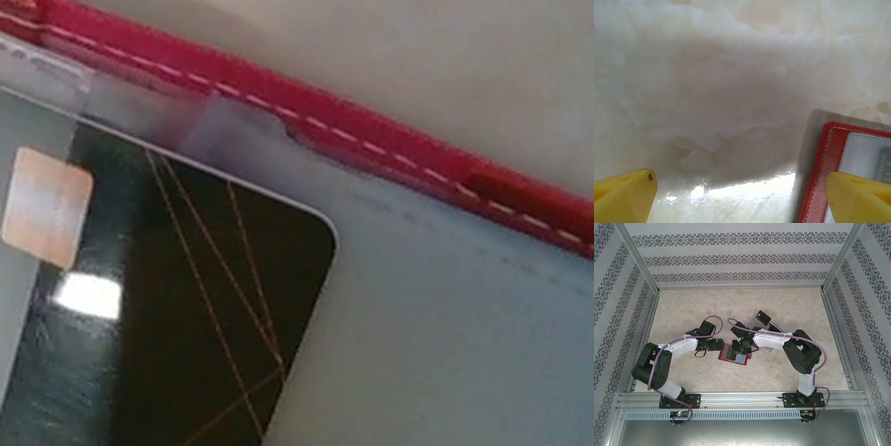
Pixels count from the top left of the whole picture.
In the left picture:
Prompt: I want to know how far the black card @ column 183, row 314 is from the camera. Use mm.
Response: Its depth is about 87 mm.

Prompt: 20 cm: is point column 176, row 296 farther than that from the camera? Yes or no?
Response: no

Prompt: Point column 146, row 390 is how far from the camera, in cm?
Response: It's 9.1 cm away.

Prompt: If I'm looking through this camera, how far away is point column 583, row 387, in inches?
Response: Approximately 3.5 in.

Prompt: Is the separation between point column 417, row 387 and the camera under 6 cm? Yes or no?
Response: no

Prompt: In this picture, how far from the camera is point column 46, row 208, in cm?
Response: Depth: 8.7 cm.

